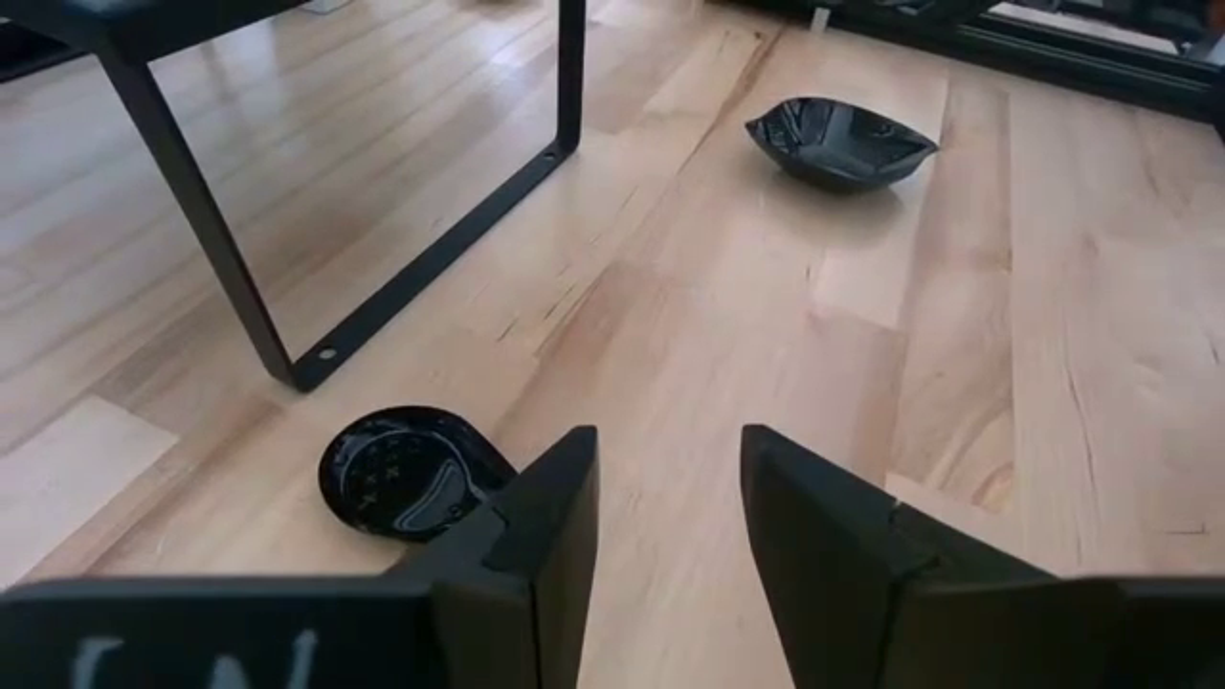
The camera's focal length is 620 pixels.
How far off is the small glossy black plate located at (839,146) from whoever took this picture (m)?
Approximately 0.360 m.
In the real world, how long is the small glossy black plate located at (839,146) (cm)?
Approximately 9.3 cm.
